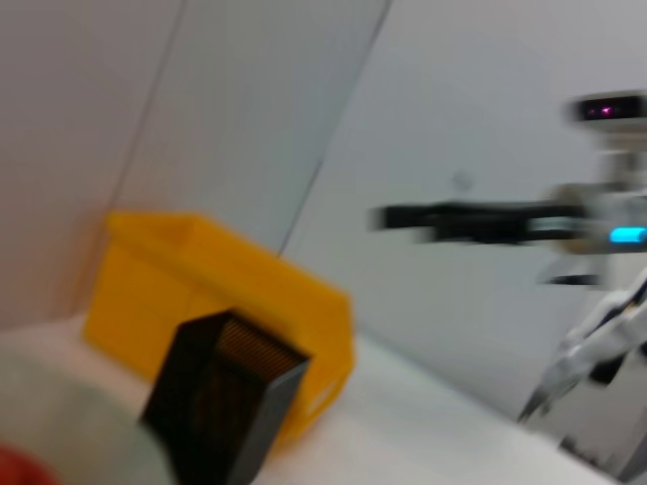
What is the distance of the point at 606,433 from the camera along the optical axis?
2.429 metres

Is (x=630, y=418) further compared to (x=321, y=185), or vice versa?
(x=630, y=418)

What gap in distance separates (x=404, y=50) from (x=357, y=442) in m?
0.543

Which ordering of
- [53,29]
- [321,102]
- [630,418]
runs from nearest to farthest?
1. [53,29]
2. [321,102]
3. [630,418]

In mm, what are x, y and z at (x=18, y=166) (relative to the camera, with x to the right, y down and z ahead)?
(-209, -56, 436)

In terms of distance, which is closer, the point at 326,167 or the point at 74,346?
the point at 74,346

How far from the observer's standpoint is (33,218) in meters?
0.471

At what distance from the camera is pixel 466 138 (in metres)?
0.832

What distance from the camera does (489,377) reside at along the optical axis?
0.825 meters

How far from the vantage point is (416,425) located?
2.201 ft

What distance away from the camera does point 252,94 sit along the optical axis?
0.656m

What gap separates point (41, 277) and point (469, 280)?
54.0cm

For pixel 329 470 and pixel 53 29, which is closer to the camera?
pixel 53 29

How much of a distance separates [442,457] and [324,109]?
469 millimetres

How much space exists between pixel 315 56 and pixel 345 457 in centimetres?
46.3

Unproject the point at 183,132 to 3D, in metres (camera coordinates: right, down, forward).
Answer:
(-0.125, -0.106, 0.582)

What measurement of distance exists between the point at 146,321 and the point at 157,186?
0.471 feet

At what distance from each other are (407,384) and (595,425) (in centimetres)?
200.3

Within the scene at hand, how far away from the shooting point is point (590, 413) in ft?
8.044

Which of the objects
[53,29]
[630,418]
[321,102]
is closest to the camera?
[53,29]

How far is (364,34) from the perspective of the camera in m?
0.842

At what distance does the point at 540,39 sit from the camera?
79.5 cm

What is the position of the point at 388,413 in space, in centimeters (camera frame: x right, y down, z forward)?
(7.8, 18.3, 66.9)
